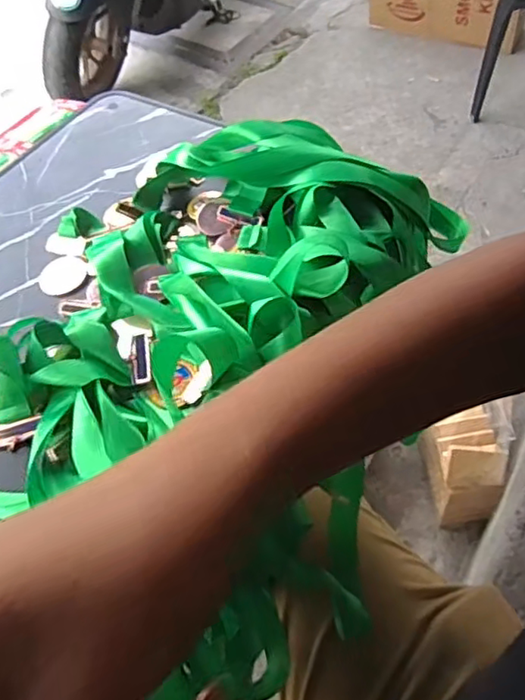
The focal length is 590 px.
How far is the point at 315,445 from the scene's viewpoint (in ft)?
0.617

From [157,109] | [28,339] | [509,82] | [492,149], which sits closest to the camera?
[28,339]

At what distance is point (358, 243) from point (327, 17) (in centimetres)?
207.7

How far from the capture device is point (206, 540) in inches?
6.74

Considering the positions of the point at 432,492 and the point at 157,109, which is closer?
the point at 157,109

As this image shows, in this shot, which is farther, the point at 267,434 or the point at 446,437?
the point at 446,437

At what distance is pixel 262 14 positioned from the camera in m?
2.255

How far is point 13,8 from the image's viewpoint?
191.6cm

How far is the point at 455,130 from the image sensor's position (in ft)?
5.303

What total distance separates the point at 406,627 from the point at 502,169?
129.5cm

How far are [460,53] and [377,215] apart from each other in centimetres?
171.7

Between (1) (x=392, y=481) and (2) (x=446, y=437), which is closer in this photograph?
(2) (x=446, y=437)

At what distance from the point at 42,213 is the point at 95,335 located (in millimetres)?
198

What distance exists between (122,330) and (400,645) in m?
0.335

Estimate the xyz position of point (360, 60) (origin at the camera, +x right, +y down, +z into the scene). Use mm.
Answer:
(337, -999, 1859)

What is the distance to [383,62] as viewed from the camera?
1.842 metres

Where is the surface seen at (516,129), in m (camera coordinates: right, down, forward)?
(0.716, -0.620, 1.513)

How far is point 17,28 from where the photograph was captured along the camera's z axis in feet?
6.367

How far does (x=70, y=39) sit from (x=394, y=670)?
1715mm

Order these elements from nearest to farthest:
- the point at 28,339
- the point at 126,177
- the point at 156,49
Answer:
1. the point at 28,339
2. the point at 126,177
3. the point at 156,49

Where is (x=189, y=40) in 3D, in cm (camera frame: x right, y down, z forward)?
(-29.3, -122.3, 217.2)

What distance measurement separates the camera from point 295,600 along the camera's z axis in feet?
1.791

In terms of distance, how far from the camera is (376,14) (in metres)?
1.973
